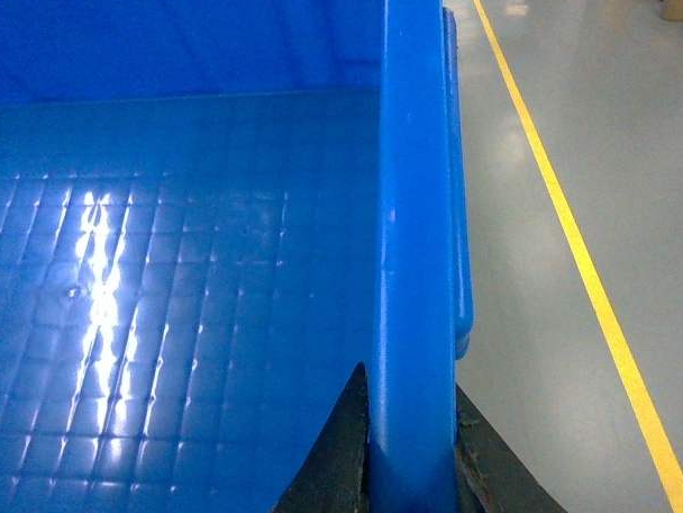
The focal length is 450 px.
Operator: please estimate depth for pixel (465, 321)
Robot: approx. 99 mm
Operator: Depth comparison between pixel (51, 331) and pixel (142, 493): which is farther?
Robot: pixel (51, 331)
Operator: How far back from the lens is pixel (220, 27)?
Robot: approx. 268 mm
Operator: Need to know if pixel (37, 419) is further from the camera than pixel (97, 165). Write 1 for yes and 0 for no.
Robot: 0
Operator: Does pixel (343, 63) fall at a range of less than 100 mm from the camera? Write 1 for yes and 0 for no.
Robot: 0
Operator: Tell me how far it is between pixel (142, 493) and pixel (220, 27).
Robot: approx. 259 mm
